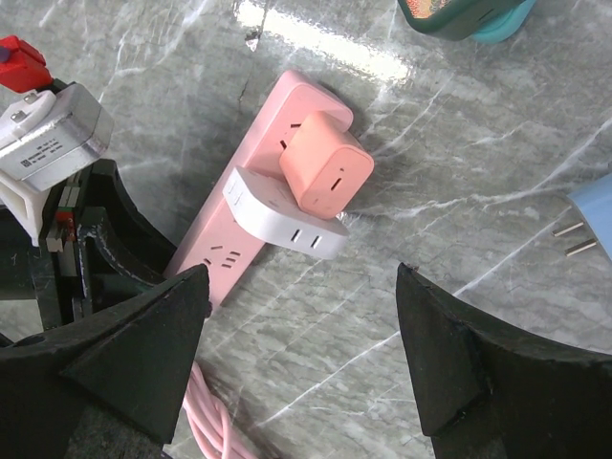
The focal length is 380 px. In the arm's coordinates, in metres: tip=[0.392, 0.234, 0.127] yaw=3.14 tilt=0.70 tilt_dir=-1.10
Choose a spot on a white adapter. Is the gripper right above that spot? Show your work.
White adapter: pixel (284, 215)
Spot straight below the gripper: (344, 234)
Error right in the image ~ -0.022 m
Error up in the image ~ 0.014 m
Image right, in the arm's axes = (cos(yaw), sin(yaw)) = (cos(3.14), sin(3.14)) = (-1.000, 0.002)
Image up, in the arm's axes = (-sin(yaw), cos(yaw)) = (-0.002, -1.000)
Move = error right * image right + error up * image up = -0.022 * (-1.000, 0.002) + 0.014 * (-0.002, -1.000) = (0.022, -0.014) m
New position = tip + move = (0.392, 0.234) + (0.022, -0.014) = (0.414, 0.220) m
Distance to move = sqrt(0.022**2 + (-0.014)**2) = 0.026 m
Lined up (within 0.02 m)? 0.026 >= 0.02, so no
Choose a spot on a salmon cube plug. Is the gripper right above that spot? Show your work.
Salmon cube plug: pixel (326, 163)
Spot straight below the gripper: (344, 234)
Error right in the image ~ -0.007 m
Error up in the image ~ 0.038 m
Image right, in the arm's axes = (cos(yaw), sin(yaw)) = (cos(3.14), sin(3.14)) = (-1.000, 0.002)
Image up, in the arm's axes = (-sin(yaw), cos(yaw)) = (-0.002, -1.000)
Move = error right * image right + error up * image up = -0.007 * (-1.000, 0.002) + 0.038 * (-0.002, -1.000) = (0.007, -0.038) m
New position = tip + move = (0.392, 0.234) + (0.007, -0.038) = (0.399, 0.196) m
Distance to move = sqrt(0.007**2 + (-0.038)**2) = 0.039 m
Lined up (within 0.02 m)? 0.039 >= 0.02, so no
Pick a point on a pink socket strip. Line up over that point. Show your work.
Pink socket strip: pixel (216, 243)
Spot straight below the gripper: (344, 234)
Error right in the image ~ -0.090 m
Error up in the image ~ -0.018 m
Image right, in the arm's axes = (cos(yaw), sin(yaw)) = (cos(3.14), sin(3.14)) = (-1.000, 0.002)
Image up, in the arm's axes = (-sin(yaw), cos(yaw)) = (-0.002, -1.000)
Move = error right * image right + error up * image up = -0.090 * (-1.000, 0.002) + (-0.018) * (-0.002, -1.000) = (0.090, 0.018) m
New position = tip + move = (0.392, 0.234) + (0.090, 0.018) = (0.482, 0.252) m
Distance to move = sqrt(0.090**2 + 0.018**2) = 0.092 m
Already lined up (within 0.02 m)? 0.092 >= 0.02, so no
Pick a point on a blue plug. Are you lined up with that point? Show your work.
Blue plug: pixel (593, 215)
Spot straight below the gripper: (344, 234)
Error right in the image ~ 0.119 m
Error up in the image ~ 0.013 m
Image right, in the arm's axes = (cos(yaw), sin(yaw)) = (cos(3.14), sin(3.14)) = (-1.000, 0.002)
Image up, in the arm's axes = (-sin(yaw), cos(yaw)) = (-0.002, -1.000)
Move = error right * image right + error up * image up = 0.119 * (-1.000, 0.002) + 0.013 * (-0.002, -1.000) = (-0.119, -0.013) m
New position = tip + move = (0.392, 0.234) + (-0.119, -0.013) = (0.273, 0.221) m
Distance to move = sqrt((-0.119)**2 + (-0.013)**2) = 0.120 m
Lined up (within 0.02 m)? 0.120 >= 0.02, so no
